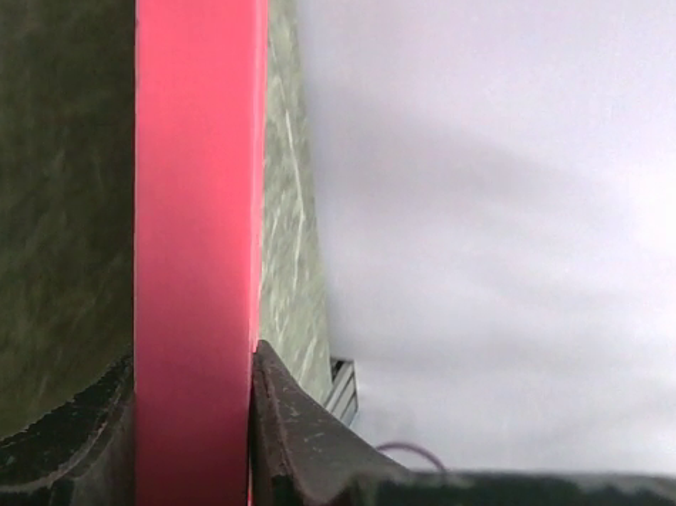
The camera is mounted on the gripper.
estimated depth of the spot at pixel (96,152): 292mm.
range the spot at pixel (231,3) to the spot at pixel (96,152): 220mm.
3D distance between the spot at pixel (545,428) and the spot at pixel (403,87): 384mm.
more distant of the spot at pixel (403,87) / the spot at pixel (231,3): The spot at pixel (403,87).
distance from camera to the spot at pixel (545,428): 680mm.
line length the spot at pixel (484,110) to the spot at pixel (211,462): 498mm.
the spot at pixel (211,462)-the spot at pixel (675,257) closer to camera: The spot at pixel (211,462).
